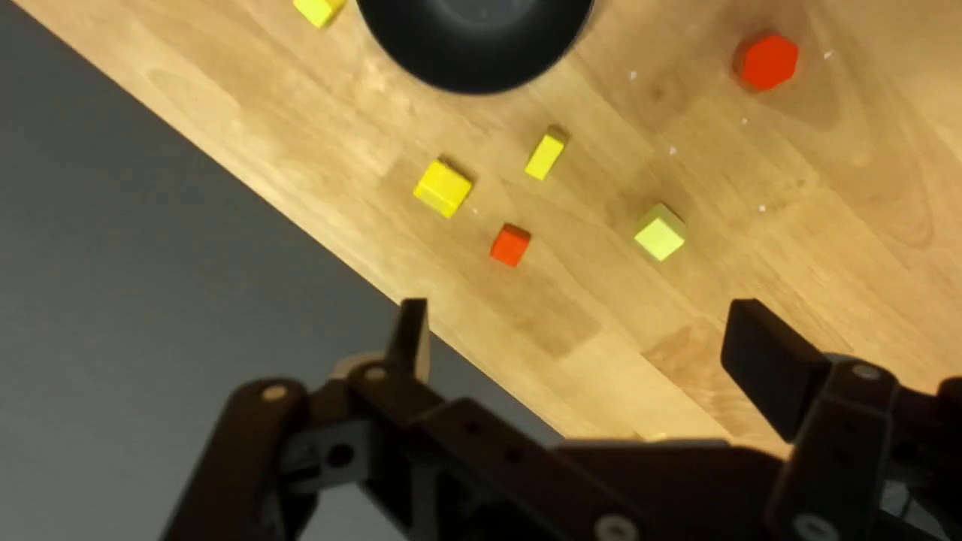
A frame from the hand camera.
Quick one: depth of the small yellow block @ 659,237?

Approximately 47.5 cm.

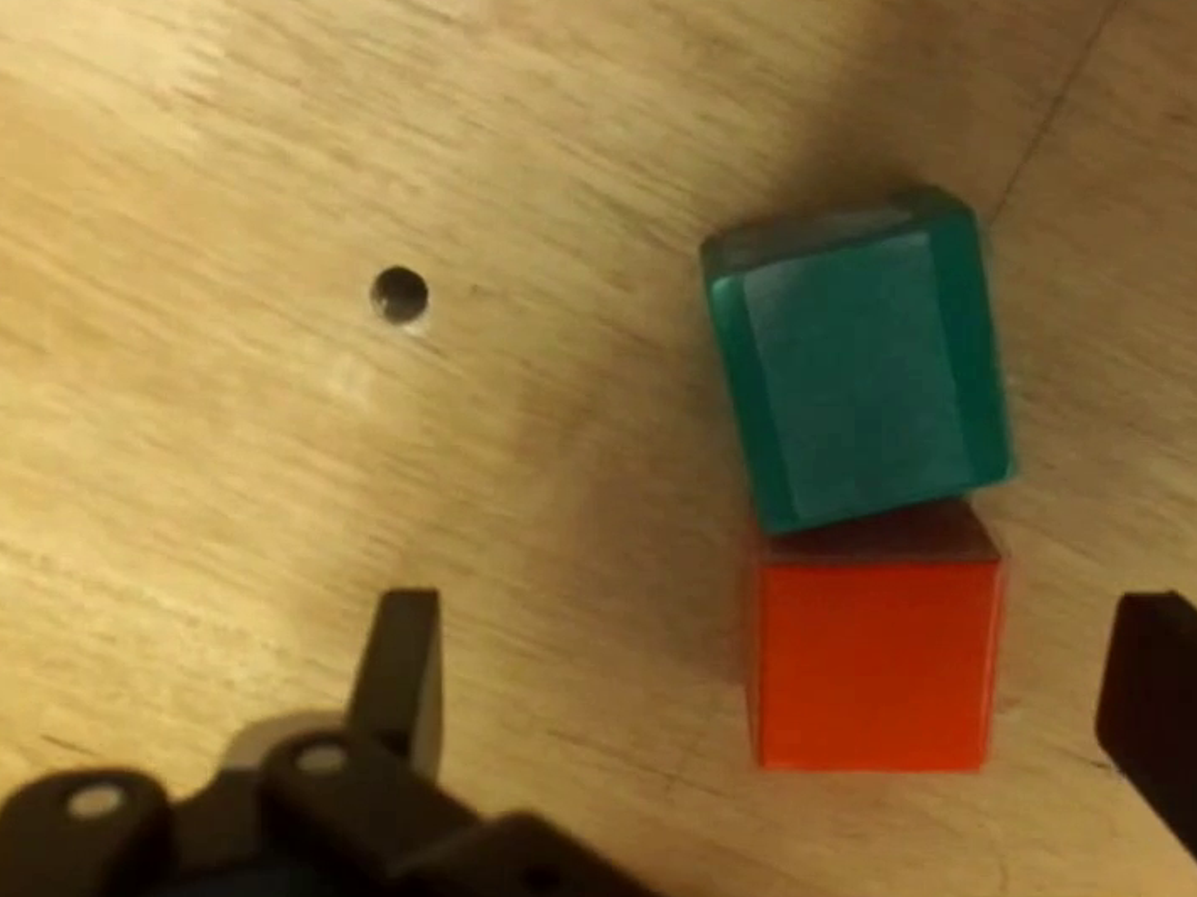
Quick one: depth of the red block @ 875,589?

Approximately 18.4 cm.

